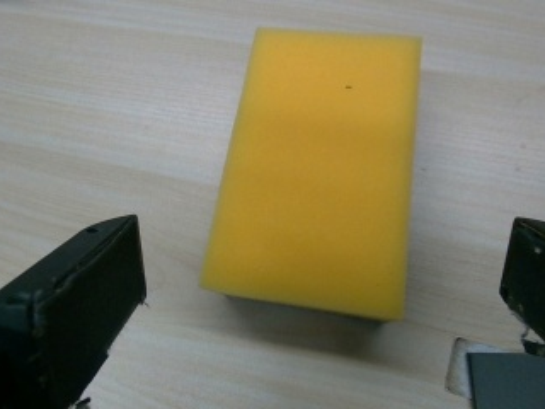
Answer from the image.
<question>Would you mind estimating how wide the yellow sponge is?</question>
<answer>67 mm</answer>
